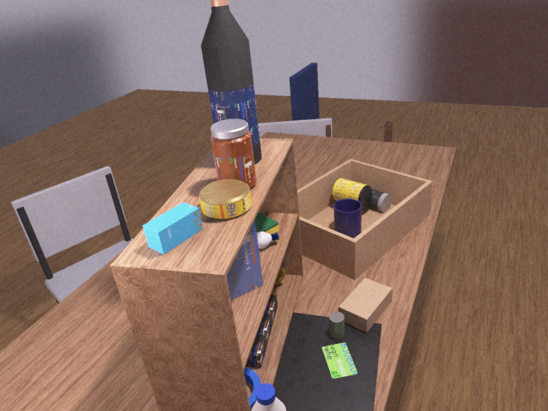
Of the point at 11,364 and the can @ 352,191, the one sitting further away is the can @ 352,191.
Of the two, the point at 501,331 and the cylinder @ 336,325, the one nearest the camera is the cylinder @ 336,325.
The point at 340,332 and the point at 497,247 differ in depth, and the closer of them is the point at 340,332.
